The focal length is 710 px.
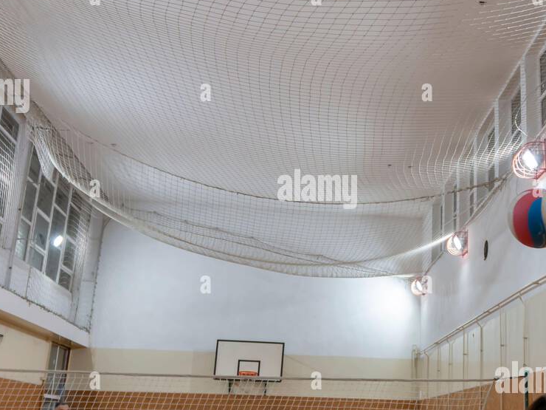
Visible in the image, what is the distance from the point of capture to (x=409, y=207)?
16.1 meters

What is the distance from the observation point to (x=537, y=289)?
916 centimetres

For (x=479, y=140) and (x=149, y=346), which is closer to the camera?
(x=479, y=140)

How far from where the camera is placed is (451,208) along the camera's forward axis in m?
15.1

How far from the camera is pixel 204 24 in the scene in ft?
30.4

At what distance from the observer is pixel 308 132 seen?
1196 centimetres

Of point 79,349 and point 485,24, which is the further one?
point 79,349

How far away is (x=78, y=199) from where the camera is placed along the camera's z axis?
61.3ft

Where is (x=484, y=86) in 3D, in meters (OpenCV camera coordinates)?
(3.48, -1.94, 11.53)

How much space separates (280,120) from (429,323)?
8.07 metres

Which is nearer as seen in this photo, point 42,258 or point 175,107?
point 175,107

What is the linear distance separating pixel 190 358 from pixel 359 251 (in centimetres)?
586

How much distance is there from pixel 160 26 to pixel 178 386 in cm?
1129

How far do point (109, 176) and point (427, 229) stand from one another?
25.0ft

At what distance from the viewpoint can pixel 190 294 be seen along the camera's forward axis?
19.0 metres

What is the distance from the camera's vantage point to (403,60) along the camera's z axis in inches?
391

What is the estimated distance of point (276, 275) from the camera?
1914 cm

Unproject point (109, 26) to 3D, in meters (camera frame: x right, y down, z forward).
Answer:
(-2.14, -2.35, 9.57)

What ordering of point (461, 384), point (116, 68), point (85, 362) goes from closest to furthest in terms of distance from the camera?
1. point (116, 68)
2. point (461, 384)
3. point (85, 362)

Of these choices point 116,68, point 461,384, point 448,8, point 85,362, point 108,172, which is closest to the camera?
point 448,8

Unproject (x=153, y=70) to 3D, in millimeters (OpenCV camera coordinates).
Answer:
(-1766, -1984, 10704)

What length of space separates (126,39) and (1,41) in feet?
6.43

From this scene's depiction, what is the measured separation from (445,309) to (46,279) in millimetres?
8979
